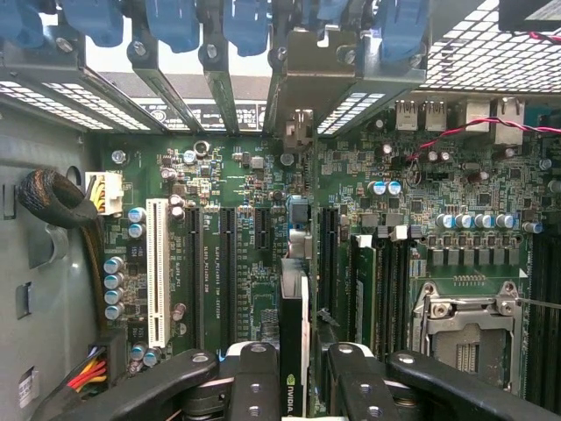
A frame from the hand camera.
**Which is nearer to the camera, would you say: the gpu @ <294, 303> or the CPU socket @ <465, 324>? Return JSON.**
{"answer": "gpu"}

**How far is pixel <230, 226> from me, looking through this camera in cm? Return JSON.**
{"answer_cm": 21.0}

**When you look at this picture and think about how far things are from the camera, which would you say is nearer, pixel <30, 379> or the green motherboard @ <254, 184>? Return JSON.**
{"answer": "pixel <30, 379>"}

